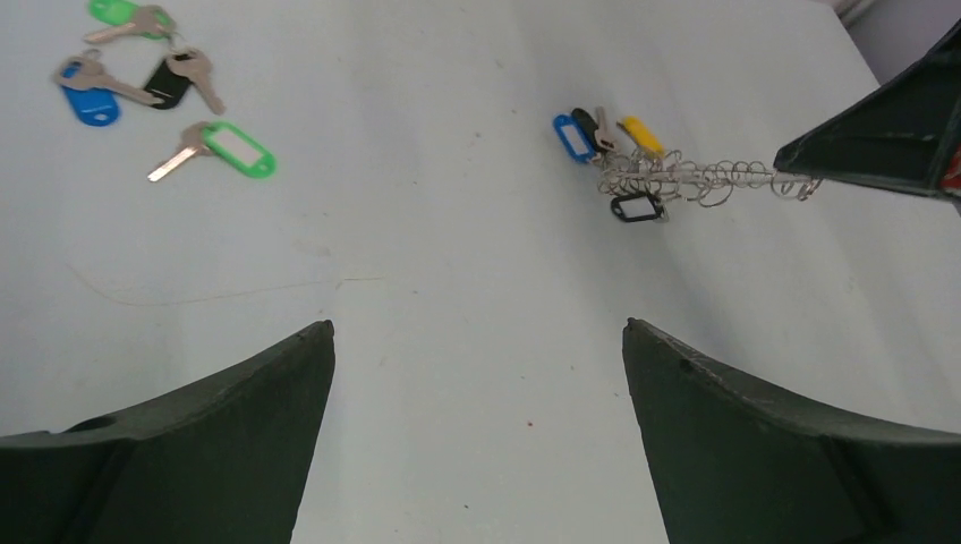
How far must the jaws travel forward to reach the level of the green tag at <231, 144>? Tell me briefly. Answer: Around 7.1 inches forward.
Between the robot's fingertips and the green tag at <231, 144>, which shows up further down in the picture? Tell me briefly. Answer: In the picture, the robot's fingertips appear further down.
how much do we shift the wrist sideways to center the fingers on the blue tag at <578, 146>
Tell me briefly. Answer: Probably 3.2 inches right.
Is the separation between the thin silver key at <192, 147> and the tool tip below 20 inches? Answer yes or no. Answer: Yes.
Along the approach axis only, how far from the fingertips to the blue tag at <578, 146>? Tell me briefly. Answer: 10.5 inches ahead.
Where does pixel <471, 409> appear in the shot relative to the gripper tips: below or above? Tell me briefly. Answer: In the shot, pixel <471, 409> is below the gripper tips.
